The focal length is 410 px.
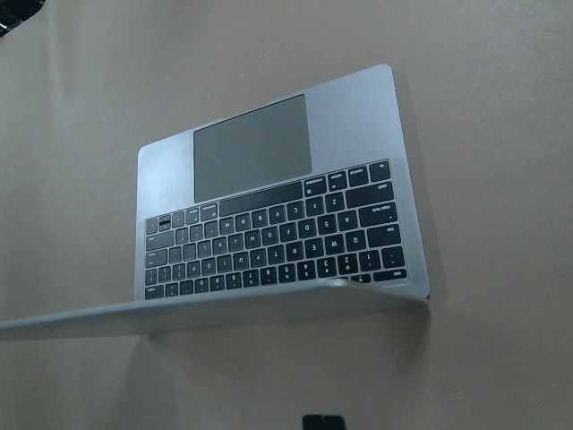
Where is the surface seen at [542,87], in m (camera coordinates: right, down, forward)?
(0.196, -0.097, 0.318)

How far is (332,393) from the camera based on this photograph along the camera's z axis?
339 mm

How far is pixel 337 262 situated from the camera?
352 millimetres

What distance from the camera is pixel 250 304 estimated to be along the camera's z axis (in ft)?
0.568

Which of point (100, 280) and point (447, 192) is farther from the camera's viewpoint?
point (100, 280)

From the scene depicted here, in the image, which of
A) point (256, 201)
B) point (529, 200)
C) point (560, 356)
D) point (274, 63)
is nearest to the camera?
point (560, 356)

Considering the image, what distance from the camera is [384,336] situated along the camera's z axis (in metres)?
0.330

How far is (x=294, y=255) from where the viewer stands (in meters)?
0.370

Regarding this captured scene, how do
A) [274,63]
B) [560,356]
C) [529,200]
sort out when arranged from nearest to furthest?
[560,356] → [529,200] → [274,63]

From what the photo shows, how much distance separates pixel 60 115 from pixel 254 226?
39.4 cm

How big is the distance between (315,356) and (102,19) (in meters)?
0.563

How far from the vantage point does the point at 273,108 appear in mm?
418

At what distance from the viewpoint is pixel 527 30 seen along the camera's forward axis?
0.332 meters

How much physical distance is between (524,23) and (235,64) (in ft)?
0.934

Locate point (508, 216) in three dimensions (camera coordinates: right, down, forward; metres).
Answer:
(0.165, 0.002, 0.309)

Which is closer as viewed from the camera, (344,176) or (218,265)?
(344,176)

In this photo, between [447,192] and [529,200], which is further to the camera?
[447,192]

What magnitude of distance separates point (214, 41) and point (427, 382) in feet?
1.385

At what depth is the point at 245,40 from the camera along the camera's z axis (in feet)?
1.535

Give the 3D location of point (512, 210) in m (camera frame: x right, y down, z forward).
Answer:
(0.168, -0.002, 0.308)

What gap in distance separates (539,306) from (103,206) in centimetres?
46.9

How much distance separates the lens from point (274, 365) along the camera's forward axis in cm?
36.7

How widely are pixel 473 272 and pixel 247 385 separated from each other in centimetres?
21.7
